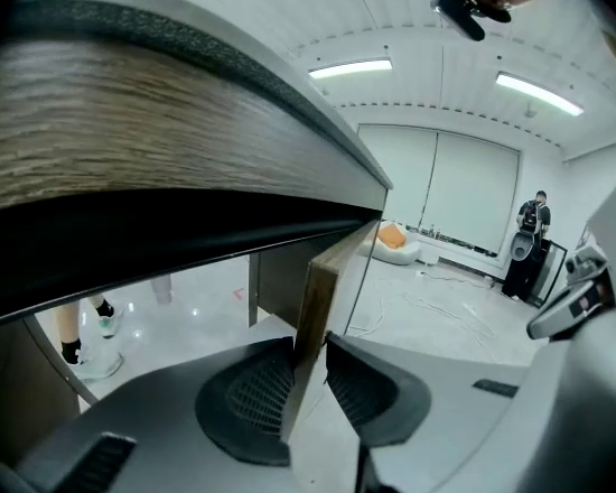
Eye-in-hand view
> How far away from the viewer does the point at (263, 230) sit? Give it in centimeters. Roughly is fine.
12
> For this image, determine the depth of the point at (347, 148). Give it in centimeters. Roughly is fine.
16
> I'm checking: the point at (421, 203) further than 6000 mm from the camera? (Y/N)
N
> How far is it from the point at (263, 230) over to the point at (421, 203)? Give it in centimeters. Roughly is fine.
375
